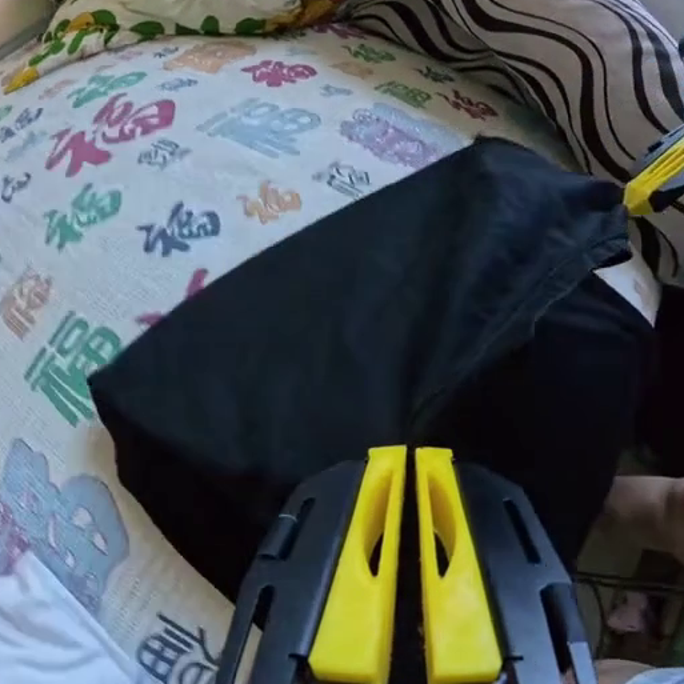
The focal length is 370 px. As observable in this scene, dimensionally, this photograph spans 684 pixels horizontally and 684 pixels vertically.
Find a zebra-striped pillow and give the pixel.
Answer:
(528, 15)

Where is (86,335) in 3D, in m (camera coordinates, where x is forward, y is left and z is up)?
(0.353, 0.269, 0.022)

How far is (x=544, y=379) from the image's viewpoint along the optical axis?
0.382 m

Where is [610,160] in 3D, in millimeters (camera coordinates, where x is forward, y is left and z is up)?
(530, -446, 359)

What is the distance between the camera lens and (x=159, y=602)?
0.805 feet

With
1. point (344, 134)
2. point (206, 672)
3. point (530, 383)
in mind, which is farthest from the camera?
point (344, 134)

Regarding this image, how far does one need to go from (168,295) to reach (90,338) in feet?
0.307

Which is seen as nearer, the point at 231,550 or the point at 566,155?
the point at 231,550

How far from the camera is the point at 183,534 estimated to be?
26.6 cm

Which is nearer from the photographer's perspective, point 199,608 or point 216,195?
point 199,608

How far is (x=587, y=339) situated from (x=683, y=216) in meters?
0.355

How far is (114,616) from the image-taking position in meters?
0.233

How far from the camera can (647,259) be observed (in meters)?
0.562

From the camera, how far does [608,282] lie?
1.652 feet

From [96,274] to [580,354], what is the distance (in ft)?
1.919

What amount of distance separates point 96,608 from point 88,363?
8.99 inches

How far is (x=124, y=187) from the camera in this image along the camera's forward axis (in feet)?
1.497

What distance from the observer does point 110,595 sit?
24.1 centimetres
